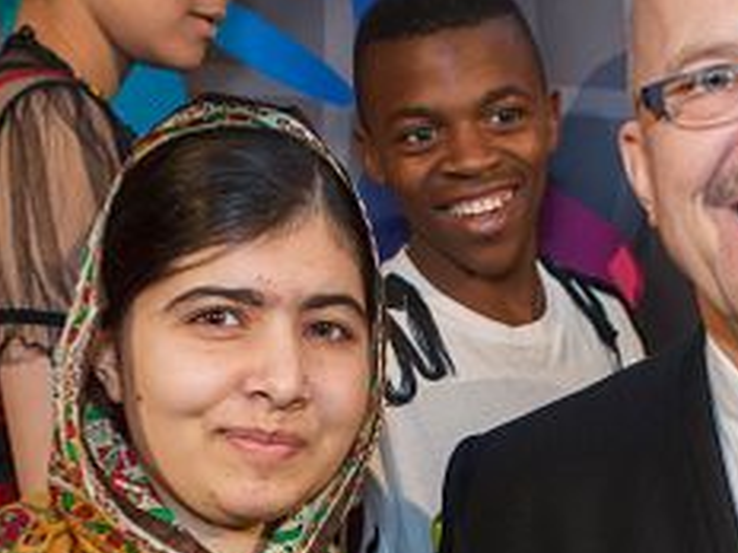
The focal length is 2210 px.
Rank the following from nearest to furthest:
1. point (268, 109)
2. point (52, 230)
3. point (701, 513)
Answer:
point (701, 513) < point (268, 109) < point (52, 230)

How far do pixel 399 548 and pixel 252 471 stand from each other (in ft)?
3.21

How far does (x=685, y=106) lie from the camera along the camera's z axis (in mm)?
1884

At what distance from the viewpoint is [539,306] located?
3.31 meters

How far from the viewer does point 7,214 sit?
2.76 metres

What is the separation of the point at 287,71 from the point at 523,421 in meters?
2.37

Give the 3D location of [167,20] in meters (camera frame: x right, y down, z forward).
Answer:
(-0.29, -0.36, 3.11)

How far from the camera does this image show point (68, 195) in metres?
2.77

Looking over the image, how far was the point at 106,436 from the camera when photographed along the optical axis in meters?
2.15

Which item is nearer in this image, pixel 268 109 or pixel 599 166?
pixel 268 109

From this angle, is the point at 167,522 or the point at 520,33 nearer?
the point at 167,522

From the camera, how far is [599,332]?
3.34 m

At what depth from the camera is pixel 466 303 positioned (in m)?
3.24

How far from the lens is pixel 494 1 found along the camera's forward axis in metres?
3.41

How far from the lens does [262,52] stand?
4302 millimetres

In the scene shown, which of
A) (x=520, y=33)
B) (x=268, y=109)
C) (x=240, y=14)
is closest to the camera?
(x=268, y=109)

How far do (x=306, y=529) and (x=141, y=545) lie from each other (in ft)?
0.52

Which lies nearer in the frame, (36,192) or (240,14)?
(36,192)

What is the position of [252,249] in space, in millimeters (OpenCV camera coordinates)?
(-110, -26, 2089)

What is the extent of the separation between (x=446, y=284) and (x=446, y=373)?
0.58 ft

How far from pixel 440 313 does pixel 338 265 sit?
1077 millimetres

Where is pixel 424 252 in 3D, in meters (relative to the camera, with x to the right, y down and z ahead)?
(0.08, -0.04, 3.27)

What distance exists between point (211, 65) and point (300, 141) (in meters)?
2.11
